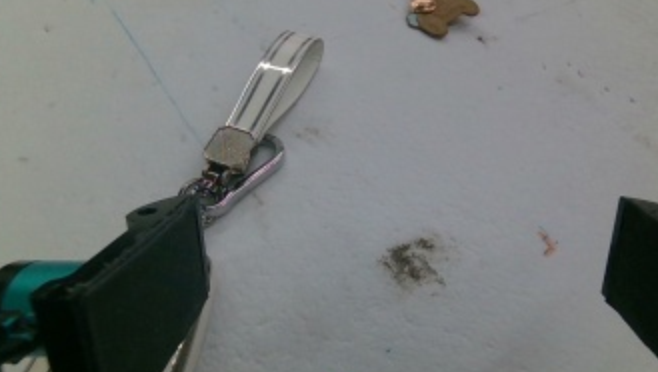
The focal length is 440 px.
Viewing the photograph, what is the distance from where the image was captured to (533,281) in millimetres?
153

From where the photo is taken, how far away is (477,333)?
141 mm

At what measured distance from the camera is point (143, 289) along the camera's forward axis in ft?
0.240

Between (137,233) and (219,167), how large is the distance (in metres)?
0.092

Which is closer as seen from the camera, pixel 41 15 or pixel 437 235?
pixel 437 235

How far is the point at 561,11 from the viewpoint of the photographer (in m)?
0.276

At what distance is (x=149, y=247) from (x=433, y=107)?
0.539ft

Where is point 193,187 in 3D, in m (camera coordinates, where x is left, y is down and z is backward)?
(0.051, 0.000, -0.169)

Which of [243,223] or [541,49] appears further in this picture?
[541,49]

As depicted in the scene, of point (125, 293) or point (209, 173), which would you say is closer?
point (125, 293)

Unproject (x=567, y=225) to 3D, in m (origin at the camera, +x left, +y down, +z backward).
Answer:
(-0.097, 0.016, -0.169)

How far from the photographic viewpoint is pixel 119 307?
67 millimetres

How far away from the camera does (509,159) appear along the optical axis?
0.190 metres

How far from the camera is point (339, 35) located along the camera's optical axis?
24.3 centimetres

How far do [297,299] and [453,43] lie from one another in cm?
17.5

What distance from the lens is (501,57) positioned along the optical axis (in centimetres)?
23.9

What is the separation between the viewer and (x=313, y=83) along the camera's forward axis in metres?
0.216

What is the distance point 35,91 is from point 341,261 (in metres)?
0.158

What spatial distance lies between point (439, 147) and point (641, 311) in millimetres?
120

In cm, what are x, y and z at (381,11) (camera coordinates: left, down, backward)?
(-3.2, -10.5, -26.0)

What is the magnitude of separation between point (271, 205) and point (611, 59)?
22.0cm

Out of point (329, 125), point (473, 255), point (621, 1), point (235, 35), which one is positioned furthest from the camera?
point (621, 1)

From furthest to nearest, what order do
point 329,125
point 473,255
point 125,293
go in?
point 329,125, point 473,255, point 125,293
